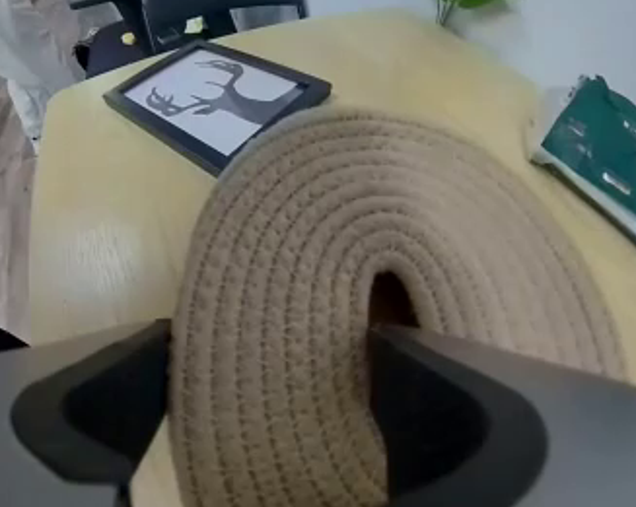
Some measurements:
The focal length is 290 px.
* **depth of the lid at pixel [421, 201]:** 12 centimeters
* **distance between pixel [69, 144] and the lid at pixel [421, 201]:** 33 centimeters
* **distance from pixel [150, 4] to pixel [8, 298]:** 111 centimeters
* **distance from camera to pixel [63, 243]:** 18 centimeters
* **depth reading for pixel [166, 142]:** 23 centimeters
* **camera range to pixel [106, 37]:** 77 centimeters
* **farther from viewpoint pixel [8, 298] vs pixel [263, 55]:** pixel [8, 298]
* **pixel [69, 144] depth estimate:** 22 centimeters
